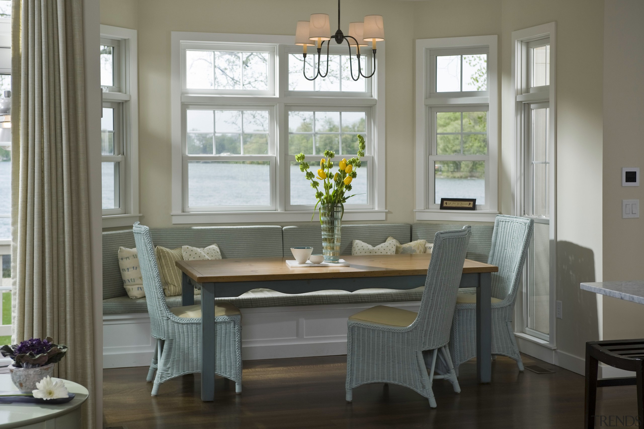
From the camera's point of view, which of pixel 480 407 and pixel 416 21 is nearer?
pixel 480 407

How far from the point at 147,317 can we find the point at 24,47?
7.39ft

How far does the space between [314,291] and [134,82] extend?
2.21 m

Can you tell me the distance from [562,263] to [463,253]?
44.2 inches

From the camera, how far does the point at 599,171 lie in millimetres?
3938

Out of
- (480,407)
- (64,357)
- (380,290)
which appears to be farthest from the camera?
(380,290)

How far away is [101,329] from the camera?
2840 mm

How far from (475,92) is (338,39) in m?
1.65

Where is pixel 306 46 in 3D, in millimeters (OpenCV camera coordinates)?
(-109, -1182, 4422)

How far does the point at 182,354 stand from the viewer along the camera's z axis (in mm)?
3697

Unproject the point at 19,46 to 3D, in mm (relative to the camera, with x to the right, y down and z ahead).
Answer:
(-1289, -715, 2674)

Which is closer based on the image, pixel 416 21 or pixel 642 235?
pixel 642 235

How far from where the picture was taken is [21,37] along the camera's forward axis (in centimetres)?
265

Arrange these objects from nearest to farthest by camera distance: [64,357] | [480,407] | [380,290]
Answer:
[64,357]
[480,407]
[380,290]

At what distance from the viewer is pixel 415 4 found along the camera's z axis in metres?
5.36

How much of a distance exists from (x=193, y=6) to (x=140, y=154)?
4.08ft

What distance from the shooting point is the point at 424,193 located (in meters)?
5.41

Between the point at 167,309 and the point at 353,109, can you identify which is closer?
the point at 167,309

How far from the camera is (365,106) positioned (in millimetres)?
5414

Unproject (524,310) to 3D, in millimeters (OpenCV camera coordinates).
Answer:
(1542, 734, 4789)

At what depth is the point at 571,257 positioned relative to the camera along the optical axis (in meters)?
4.20

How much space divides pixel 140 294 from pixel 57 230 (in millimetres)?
1808

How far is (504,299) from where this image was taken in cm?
415
